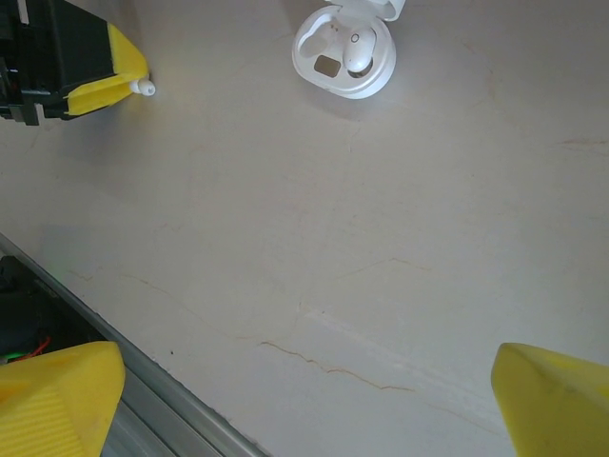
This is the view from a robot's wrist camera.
Relative to the point where the closed fingertips meet, find the position of the earbud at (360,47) along the camera axes x right, y down, z forward. Give the answer in mm. -> (26, -121, 85)
